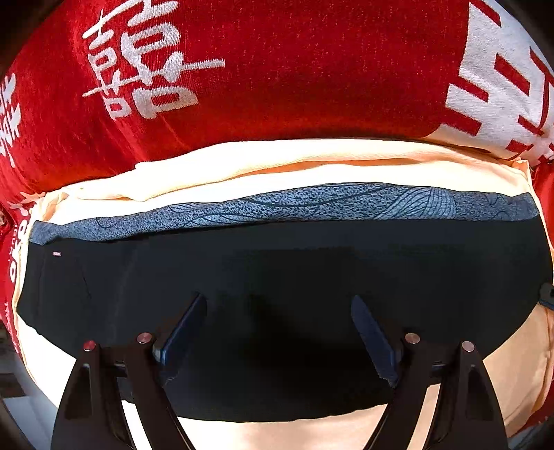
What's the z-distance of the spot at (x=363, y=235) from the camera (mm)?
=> Around 153 mm.
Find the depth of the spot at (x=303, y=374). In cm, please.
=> Around 13.0 cm.
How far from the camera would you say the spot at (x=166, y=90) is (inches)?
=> Around 5.1 in.
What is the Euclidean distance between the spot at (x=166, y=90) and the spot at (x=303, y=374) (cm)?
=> Around 25.1 cm.
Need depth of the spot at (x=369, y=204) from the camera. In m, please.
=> Around 0.149 m.
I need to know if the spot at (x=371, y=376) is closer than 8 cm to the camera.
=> No.
